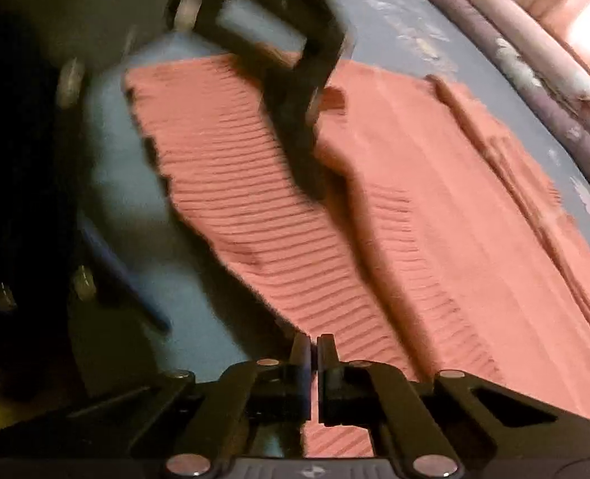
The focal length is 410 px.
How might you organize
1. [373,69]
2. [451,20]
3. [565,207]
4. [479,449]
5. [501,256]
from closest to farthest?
[479,449]
[501,256]
[373,69]
[565,207]
[451,20]

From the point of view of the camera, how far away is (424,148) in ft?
1.235

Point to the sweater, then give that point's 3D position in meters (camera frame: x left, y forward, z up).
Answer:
[439, 210], at (-0.118, 0.328, 0.024)

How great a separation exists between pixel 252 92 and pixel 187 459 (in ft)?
0.880

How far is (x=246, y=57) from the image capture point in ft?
0.408

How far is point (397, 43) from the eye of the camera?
58.1 cm

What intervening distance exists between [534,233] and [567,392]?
20.2 cm

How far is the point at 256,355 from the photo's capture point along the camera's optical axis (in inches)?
7.27

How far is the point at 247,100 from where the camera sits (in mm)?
278

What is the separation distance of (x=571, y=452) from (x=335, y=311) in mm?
166

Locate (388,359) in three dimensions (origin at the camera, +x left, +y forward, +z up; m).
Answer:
(-0.049, 0.212, -0.063)

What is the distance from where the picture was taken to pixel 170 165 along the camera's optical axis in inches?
8.67

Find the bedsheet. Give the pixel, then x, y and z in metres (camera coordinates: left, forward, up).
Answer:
(399, 19), at (-0.195, 0.701, 0.421)

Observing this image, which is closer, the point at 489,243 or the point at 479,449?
the point at 479,449

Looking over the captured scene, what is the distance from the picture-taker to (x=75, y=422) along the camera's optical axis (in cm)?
6.3

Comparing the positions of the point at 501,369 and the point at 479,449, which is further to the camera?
the point at 501,369

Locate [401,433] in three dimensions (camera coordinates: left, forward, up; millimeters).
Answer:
(-18, 63, -33)

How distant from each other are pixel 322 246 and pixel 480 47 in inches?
43.65

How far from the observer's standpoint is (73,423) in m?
0.062
